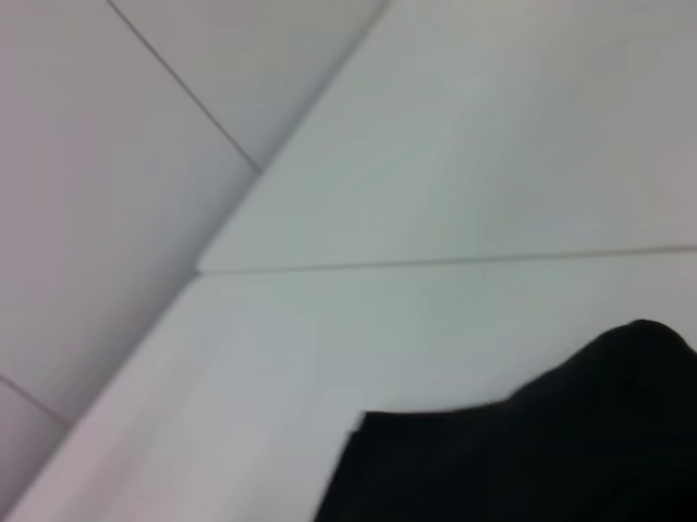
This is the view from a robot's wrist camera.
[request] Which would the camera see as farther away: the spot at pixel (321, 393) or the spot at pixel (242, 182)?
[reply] the spot at pixel (242, 182)
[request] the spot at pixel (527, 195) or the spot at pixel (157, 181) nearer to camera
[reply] the spot at pixel (527, 195)
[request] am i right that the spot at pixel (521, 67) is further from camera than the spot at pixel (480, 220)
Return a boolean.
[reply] true
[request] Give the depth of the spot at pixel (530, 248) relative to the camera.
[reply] around 0.448 metres
